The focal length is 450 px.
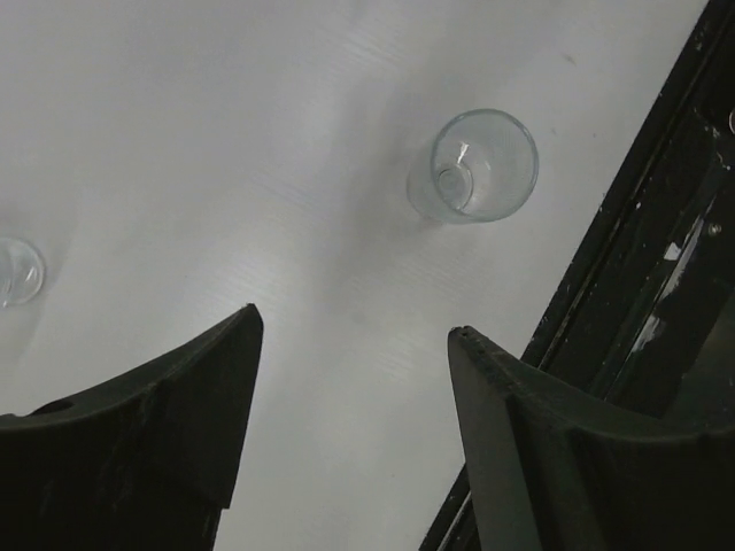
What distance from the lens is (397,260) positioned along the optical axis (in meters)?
0.384

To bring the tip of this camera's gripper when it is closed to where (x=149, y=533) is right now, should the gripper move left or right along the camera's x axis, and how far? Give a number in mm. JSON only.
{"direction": "left", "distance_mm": 31}

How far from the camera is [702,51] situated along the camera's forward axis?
391 millimetres

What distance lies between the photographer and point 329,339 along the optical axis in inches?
15.16

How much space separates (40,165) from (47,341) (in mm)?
142

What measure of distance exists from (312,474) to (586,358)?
267 millimetres

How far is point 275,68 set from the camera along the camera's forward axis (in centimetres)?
36.1

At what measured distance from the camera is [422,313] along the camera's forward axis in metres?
0.390

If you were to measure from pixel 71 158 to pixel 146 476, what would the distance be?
1.209ft

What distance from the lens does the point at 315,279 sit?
1.244 ft

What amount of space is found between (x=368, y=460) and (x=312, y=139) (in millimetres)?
281

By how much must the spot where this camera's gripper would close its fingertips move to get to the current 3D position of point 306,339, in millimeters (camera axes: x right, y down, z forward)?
(-48, 31, 234)

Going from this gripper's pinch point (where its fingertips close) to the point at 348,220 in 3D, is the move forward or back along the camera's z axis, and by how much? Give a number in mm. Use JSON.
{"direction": "forward", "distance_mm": 228}

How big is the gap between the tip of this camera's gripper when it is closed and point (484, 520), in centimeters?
6.6

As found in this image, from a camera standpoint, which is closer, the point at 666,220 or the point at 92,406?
the point at 92,406

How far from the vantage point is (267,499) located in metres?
0.393

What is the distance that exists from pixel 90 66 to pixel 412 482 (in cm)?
43.9

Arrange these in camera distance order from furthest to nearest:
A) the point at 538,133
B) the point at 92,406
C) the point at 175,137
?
the point at 538,133 > the point at 175,137 > the point at 92,406

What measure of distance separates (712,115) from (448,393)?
341mm

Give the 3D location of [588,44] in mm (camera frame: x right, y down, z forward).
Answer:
(187, -203, 382)

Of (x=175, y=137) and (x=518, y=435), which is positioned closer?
(x=518, y=435)

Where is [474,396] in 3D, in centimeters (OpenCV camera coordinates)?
(2.6, 2.9, 11.3)

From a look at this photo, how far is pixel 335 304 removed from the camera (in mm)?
383

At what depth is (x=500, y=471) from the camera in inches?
3.67

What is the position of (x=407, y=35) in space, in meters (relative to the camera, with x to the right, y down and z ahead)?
(0.030, -0.203, 0.368)

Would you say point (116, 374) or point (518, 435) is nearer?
point (518, 435)

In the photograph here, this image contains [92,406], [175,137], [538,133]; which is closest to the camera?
[92,406]
